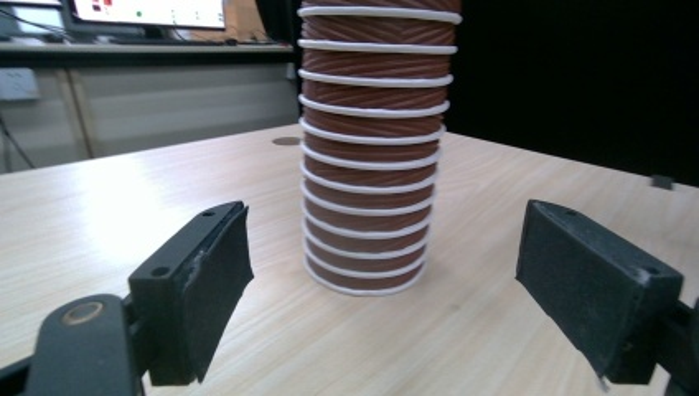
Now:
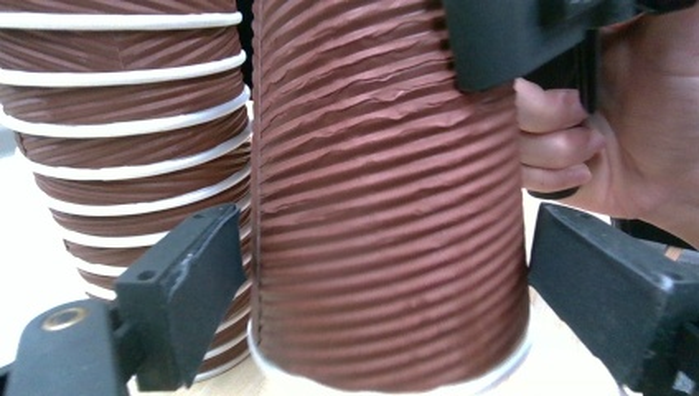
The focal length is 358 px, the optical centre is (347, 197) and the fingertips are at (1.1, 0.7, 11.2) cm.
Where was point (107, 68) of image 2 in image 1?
[393, 41]
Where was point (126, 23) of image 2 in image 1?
[411, 14]
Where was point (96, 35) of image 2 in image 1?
[393, 20]
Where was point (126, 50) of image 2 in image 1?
[405, 31]
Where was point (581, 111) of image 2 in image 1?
out of view
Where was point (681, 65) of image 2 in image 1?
out of view
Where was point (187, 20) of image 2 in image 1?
[440, 15]
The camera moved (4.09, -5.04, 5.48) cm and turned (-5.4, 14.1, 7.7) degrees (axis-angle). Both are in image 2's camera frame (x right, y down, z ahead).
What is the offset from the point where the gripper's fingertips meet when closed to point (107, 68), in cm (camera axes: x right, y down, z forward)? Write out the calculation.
Match in image 1: (393, 41)
Lens distortion: small
Corrected for the turn = (393, 41) rotated by (5.4, -14.1, -7.7) degrees = (280, -1)
Parallax in x = 280 - 107 = 173 px
Pixels from centre = 280 - 347 = -67 px
Depth = (focal length · move right - pixels from centre · move ahead) / parallax = (358 · 4.09 - (-67) · 5.48) / 173 = (1464.22 - (-367.16)) / 173 = 1831.38 / 173 = 10.6 cm
Right of the camera = (x - centre x) · depth / focal length = (107 - 347) · 10.6 / 358 = -7.1 cm
Down from the camera = (y - centre y) · depth / focal length = (68 - 197) · 10.6 / 358 = -3.8 cm
From the fingertips = (right, down, depth) - fingertips = (-7.1, -3.8, 10.6) - (1.1, 0.7, 11.2) = (-8.2, -4.5, -0.6) cm
Would closing now pinch that exact spot? no
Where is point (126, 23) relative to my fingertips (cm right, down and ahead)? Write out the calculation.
Match in image 1: (411, 14)
Lens distortion: small
Corrected for the turn = (411, 14) rotated by (5.4, -14.1, -7.7) degrees = (295, -31)
Parallax in x = 295 - 126 = 169 px
Pixels from centre = 295 - 347 = -52 px
Depth = (focal length · move right - pixels from centre · move ahead) / parallax = (358 · 4.09 - (-52) · 5.48) / 169 = (1464.22 - (-284.96)) / 169 = 1749.18 / 169 = 10.4 cm
Right of the camera ≈ -6.6 cm
Down from the camera ≈ -5.1 cm
From the fingertips = (right, down, depth) - fingertips = (-6.6, -5.1, 10.4) - (1.1, 0.7, 11.2) = (-7.7, -5.8, -0.8) cm
Would closing now pinch that exact spot? no
